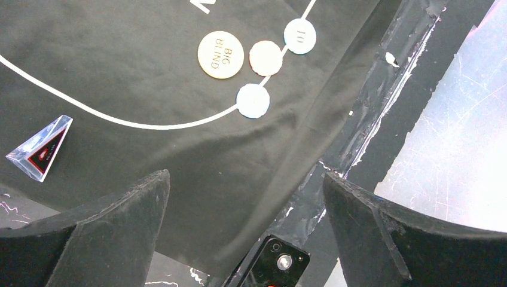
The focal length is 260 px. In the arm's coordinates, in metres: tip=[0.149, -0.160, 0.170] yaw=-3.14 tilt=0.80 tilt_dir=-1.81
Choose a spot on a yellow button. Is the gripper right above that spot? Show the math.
Yellow button: at (220, 53)
Going straight down, the gripper lands at: (213, 147)
Error right in the image ≈ 0.008 m
Error up in the image ≈ 0.104 m
Image right, in the arm's axes = (cos(yaw), sin(yaw)) = (cos(-3.14), sin(-3.14)) = (-1.000, -0.002)
Image up, in the arm's axes = (-sin(yaw), cos(yaw)) = (0.002, -1.000)
Move = error right × image right + error up × image up = 0.008 × (-1.000, -0.002) + 0.104 × (0.002, -1.000) = (-0.008, -0.104) m
Target = tip + move = (0.149, -0.160) + (-0.008, -0.104) = (0.141, -0.264) m
Length of the move = √((-0.008)² + (-0.104)²) = 0.104 m
Lined up (within 0.02 m)? 0.104 ≥ 0.02, so no
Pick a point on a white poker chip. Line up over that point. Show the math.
White poker chip: at (252, 98)
Going straight down, the gripper lands at: (213, 147)
Error right in the image ≈ 0.045 m
Error up in the image ≈ 0.057 m
Image right, in the arm's axes = (cos(yaw), sin(yaw)) = (cos(-3.14), sin(-3.14)) = (-1.000, -0.002)
Image up, in the arm's axes = (-sin(yaw), cos(yaw)) = (0.002, -1.000)
Move = error right × image right + error up × image up = 0.045 × (-1.000, -0.002) + 0.057 × (0.002, -1.000) = (-0.045, -0.057) m
Target = tip + move = (0.149, -0.160) + (-0.045, -0.057) = (0.104, -0.217) m
Length of the move = √((-0.045)² + (-0.057)²) = 0.073 m
Lined up before moving (within 0.02 m)? 0.073 ≥ 0.02, so no
